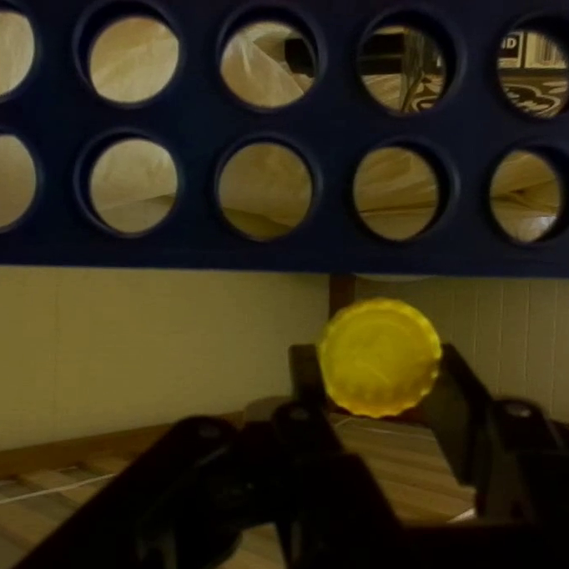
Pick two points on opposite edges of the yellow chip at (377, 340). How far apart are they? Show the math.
Actual size ≈ 3.1 cm
Edge pixels: (372, 300), (389, 415)
Size in pixels = √((389 − 372)² + (415 − 300)²) = 116 px
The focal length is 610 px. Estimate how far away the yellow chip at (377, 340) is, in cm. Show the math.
Depth = focal length × actual size ÷ size in pixels = 610 × 3.1 ÷ 116 = 16.3 cm
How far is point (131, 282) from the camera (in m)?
1.52
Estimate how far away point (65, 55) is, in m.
0.15
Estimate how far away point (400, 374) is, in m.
0.16
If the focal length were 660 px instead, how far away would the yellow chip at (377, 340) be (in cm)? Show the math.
Depth = focal length × actual size ÷ size in pixels = 660 × 3.1 ÷ 116 = 17.6 cm
